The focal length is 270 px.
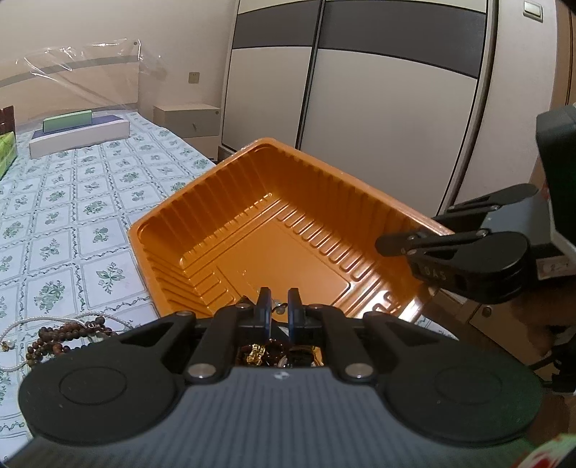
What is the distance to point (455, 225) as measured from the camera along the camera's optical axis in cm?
18.2

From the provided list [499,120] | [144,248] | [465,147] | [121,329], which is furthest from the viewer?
[465,147]

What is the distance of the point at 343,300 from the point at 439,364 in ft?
0.604

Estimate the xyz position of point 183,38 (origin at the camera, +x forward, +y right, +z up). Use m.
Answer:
(1.484, -0.709, 1.374)

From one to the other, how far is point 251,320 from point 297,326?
1.8 centimetres

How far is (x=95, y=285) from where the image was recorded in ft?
0.822

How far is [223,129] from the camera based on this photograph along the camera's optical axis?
203.7cm

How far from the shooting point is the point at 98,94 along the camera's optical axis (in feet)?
4.117

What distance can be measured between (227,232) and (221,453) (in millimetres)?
294

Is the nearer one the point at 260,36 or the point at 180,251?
the point at 180,251

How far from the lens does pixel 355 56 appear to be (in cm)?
105.4

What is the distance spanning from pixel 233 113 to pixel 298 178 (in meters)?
1.833

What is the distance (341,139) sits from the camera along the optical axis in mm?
1272

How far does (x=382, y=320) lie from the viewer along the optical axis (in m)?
0.085

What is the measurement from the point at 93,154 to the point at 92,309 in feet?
1.871

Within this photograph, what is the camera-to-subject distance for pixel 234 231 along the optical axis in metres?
0.320

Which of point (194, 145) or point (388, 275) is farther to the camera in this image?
point (194, 145)

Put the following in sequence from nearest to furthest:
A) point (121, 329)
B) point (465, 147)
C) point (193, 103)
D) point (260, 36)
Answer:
1. point (121, 329)
2. point (465, 147)
3. point (260, 36)
4. point (193, 103)

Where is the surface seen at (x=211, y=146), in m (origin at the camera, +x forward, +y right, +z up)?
(1.781, -0.494, 0.576)

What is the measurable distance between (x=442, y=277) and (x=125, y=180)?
0.563 m

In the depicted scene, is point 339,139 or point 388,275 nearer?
point 388,275

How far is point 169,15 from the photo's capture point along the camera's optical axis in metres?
1.306

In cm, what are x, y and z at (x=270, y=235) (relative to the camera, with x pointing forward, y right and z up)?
(30.5, -1.3, -0.8)
